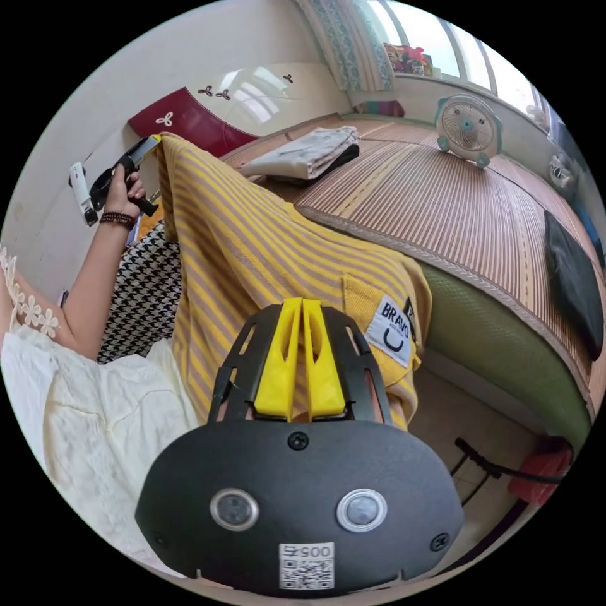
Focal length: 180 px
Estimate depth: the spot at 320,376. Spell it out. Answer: Three inches
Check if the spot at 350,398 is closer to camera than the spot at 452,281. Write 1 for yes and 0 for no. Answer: 1
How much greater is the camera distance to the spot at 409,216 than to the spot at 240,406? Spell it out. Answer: Eleven inches
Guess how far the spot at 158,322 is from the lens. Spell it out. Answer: Twenty inches
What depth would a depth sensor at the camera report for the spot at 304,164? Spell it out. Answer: Fifteen inches
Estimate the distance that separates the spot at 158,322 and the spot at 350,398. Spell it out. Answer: Twenty-eight inches
